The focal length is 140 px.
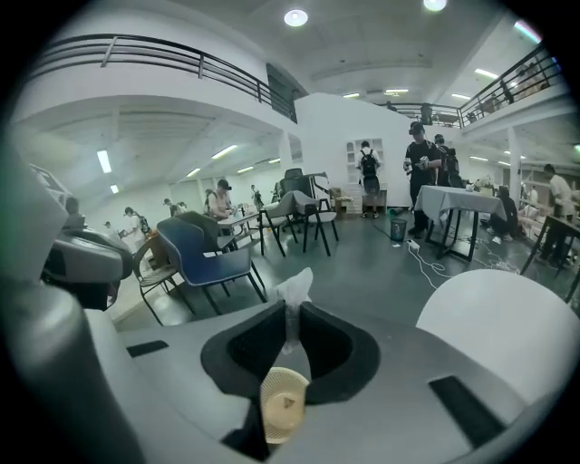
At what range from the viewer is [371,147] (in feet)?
9.828

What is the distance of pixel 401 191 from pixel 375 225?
180.4cm

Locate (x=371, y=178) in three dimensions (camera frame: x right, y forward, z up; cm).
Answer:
(165.0, 253.0, 115.8)

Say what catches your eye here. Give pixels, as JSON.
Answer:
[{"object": "trash can", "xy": [285, 406]}]

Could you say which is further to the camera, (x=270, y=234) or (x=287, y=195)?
(x=270, y=234)

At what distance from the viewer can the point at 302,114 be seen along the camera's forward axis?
352.5cm

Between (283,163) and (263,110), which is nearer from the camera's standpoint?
(263,110)

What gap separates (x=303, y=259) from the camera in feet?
5.600

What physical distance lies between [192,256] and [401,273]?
6.142ft

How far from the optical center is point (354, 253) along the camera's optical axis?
5.441ft

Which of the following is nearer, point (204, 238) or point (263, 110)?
point (204, 238)

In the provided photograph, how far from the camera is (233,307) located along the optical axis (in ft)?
3.530

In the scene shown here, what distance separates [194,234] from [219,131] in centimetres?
343.1

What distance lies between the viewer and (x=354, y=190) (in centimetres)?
333.6

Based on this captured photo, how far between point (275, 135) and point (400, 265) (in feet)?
14.249

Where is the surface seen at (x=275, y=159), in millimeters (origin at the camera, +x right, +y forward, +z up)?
(-725, 5576, 3317)

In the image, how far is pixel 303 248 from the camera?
1874 millimetres

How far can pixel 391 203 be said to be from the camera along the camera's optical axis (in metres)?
3.315
